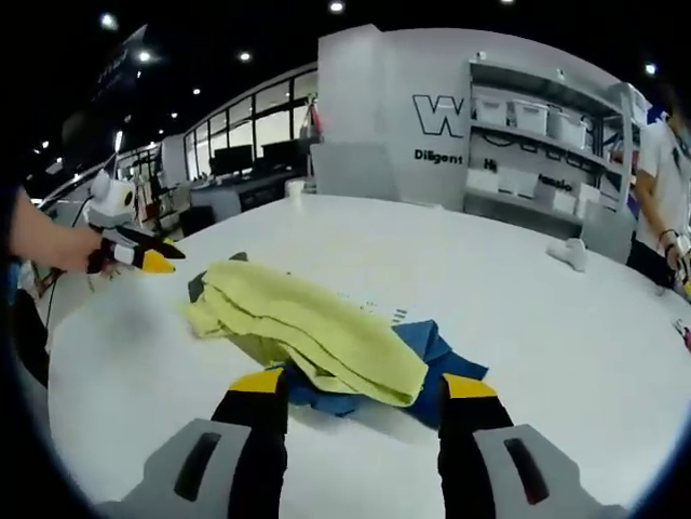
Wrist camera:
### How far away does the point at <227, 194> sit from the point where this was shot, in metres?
1.878 metres

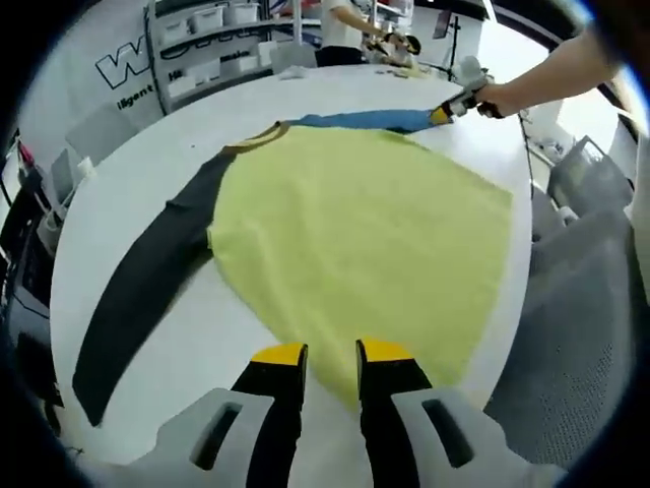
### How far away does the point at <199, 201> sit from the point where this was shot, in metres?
0.236 metres

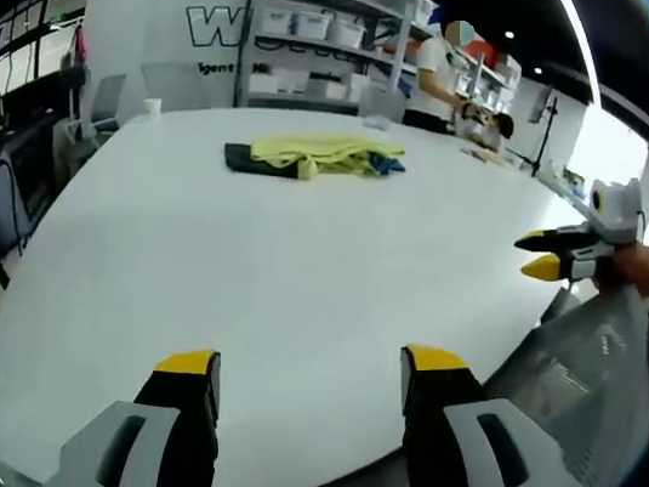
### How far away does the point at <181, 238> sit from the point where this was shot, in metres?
0.279 metres

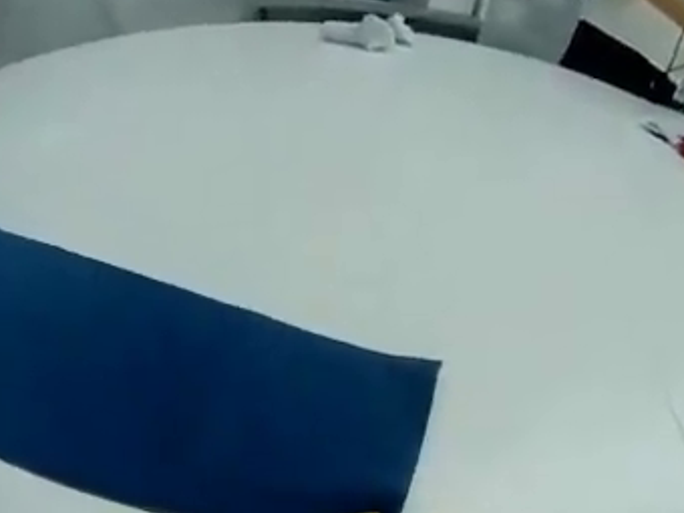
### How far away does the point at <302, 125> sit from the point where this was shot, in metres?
0.363 metres

